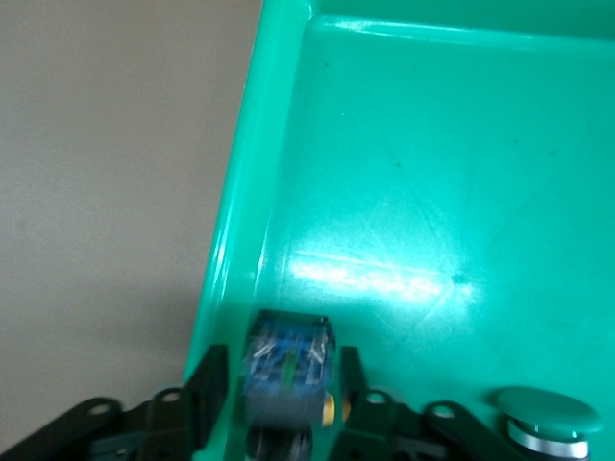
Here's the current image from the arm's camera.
[request] how much left or right till im lined up with the green tray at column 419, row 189
Answer in a sentence.
[reply] The left/right displacement of the green tray relative to the tool tip is 7.2 centimeters right.
[request] Before grasping, in my camera's picture, do I need to go up or down to point straight at the green tray? Answer in a sentence.
[reply] In my own camera frame, to point at the green tray I have to go up.
[request] The green button, left or right of the fingertips, and how much? Answer in a sentence.
[reply] The horizontal offset in the image from the tool tip to the green button is 12.1 centimeters right.
[request] Tool tip moves 3.1 centimeters along its heading. Still short of the green tray afterwards?
[reply] Yes
[request] Please report the distance between the lens and the green button. Answer in a sentence.
[reply] By my estimate, the green button is 16.7 centimeters from the camera.
